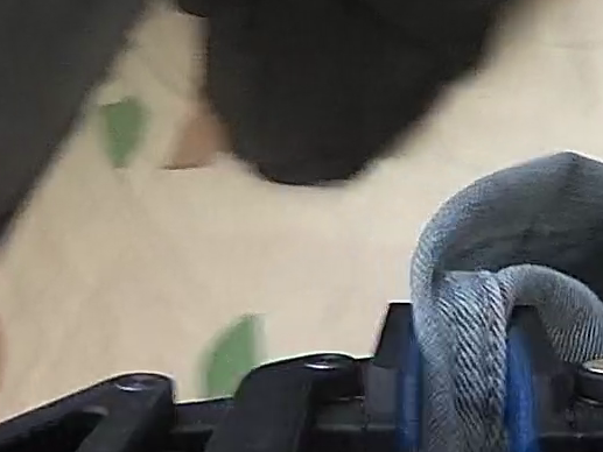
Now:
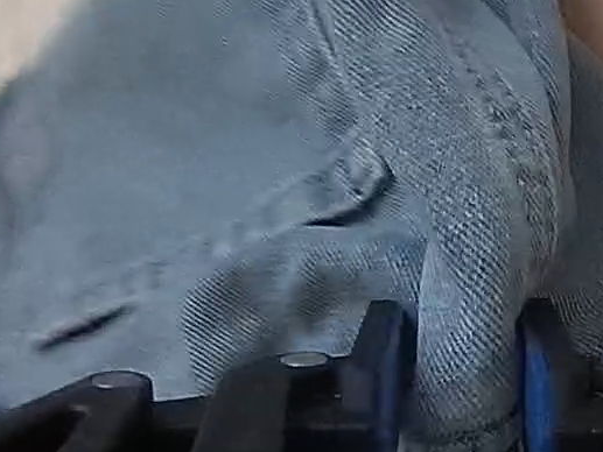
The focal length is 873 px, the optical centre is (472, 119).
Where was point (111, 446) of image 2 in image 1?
on the gripper
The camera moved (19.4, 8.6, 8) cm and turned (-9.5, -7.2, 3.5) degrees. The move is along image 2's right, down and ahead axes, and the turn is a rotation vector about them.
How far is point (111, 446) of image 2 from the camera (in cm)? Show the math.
In image 1: it moves with the camera, so can't triangulate
Depth ~ 7.4 cm
